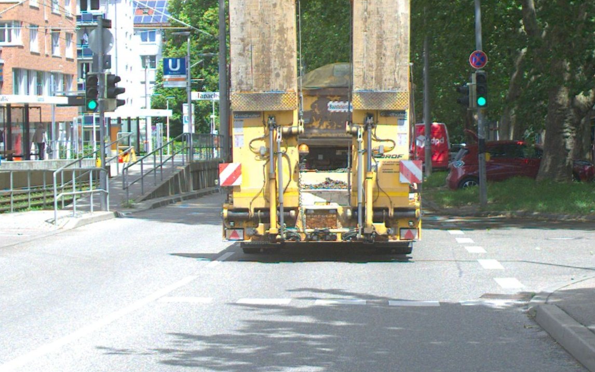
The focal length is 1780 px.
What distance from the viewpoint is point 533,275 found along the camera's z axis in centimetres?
2129

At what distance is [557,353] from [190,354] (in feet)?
9.08

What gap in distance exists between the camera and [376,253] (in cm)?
2521

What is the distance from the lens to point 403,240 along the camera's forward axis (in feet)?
73.0

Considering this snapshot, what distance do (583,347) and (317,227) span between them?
9843mm

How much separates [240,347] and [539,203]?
25.3 m

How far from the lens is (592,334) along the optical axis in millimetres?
13206

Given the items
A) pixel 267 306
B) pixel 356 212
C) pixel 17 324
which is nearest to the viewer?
pixel 17 324

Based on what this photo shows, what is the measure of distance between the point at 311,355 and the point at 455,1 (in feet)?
126

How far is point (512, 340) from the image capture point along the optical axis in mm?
14101

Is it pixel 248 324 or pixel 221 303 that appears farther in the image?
pixel 221 303

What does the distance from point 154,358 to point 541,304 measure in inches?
226

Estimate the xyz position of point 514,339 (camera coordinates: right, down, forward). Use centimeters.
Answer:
(172, 121, 1413)

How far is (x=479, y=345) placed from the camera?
13.8 m

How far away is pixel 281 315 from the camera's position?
16.2 meters

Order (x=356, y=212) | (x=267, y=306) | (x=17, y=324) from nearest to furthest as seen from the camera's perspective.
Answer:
1. (x=17, y=324)
2. (x=267, y=306)
3. (x=356, y=212)

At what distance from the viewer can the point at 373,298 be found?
18.1 metres

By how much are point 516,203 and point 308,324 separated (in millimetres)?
24414

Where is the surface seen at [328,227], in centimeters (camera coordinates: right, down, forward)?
(40, 52, 2253)

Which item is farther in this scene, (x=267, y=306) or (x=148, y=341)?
(x=267, y=306)

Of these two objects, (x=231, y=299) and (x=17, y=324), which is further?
(x=231, y=299)

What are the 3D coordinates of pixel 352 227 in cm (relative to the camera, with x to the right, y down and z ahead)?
(69, 52, 2247)

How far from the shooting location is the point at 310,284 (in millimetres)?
19834
